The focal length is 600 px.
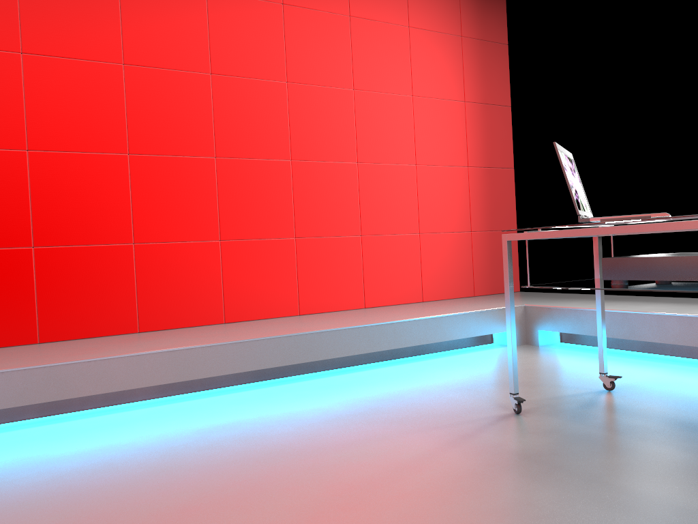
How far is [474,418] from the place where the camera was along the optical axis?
2.24m

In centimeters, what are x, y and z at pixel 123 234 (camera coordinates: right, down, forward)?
(-125, -15, 335)

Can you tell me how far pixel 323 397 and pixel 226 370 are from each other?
48 centimetres

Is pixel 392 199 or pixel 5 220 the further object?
pixel 392 199

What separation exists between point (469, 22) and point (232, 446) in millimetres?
3850

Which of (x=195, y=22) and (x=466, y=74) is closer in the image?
(x=195, y=22)

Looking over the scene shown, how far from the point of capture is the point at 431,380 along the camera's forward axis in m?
2.93

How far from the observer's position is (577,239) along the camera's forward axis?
14.5 feet

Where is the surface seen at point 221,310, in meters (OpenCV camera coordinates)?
(-0.76, 0.29, 3.64)

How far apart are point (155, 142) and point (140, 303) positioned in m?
0.92

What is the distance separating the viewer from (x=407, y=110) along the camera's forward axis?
4.36 metres

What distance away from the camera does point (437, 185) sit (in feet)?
14.7

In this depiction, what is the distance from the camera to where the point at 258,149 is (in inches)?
148

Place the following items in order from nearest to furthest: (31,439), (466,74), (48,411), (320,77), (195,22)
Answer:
(31,439)
(48,411)
(195,22)
(320,77)
(466,74)

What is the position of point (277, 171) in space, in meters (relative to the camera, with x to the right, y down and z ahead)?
(-0.45, -0.57, 3.84)

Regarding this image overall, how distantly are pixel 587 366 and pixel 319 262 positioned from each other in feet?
5.75

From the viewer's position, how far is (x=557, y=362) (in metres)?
3.20

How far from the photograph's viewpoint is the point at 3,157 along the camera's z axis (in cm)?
306

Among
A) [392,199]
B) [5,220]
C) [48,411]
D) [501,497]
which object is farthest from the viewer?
[392,199]

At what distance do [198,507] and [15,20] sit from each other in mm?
2759

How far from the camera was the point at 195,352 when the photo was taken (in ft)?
9.01

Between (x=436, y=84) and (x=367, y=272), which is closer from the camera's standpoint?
(x=367, y=272)

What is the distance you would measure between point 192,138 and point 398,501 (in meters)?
2.64
